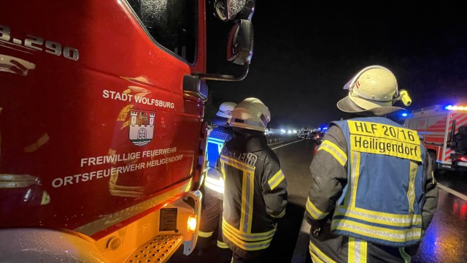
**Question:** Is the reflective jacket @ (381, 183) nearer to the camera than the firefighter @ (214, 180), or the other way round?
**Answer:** The reflective jacket.

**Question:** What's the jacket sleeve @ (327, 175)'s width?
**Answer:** 0.21 metres.

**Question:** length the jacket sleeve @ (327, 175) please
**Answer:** 0.52 metres.

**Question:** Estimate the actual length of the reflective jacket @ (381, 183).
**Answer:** 0.68 metres.

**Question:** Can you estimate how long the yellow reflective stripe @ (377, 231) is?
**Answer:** 0.48 metres.

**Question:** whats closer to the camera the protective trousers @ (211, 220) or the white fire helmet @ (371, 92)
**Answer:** The white fire helmet.

